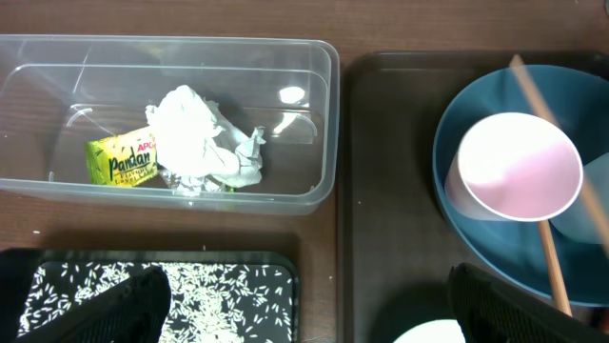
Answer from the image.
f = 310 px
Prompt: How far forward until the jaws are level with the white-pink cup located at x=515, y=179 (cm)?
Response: Roughly 16.3cm ahead of the tips.

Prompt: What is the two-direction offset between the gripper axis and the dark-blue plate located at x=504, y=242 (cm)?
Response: Go 17.7cm right and 10.5cm down.

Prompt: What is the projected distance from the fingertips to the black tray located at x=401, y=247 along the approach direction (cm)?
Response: About 15.2cm, forward only.

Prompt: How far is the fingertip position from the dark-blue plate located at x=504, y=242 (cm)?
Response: Something like 25.3cm.

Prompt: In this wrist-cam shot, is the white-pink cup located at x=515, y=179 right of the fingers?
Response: Yes.

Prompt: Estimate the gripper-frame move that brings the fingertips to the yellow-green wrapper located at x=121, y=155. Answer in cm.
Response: Shift 18.6cm left, 4.9cm down and 21.3cm forward.

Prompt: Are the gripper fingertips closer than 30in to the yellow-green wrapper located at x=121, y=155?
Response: Yes.

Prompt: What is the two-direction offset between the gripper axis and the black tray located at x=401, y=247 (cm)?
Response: Move the gripper 8.6cm right and 11.3cm down.

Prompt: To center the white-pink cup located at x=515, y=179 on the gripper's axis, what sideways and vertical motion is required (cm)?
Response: Move 17.9cm right and 4.9cm down.

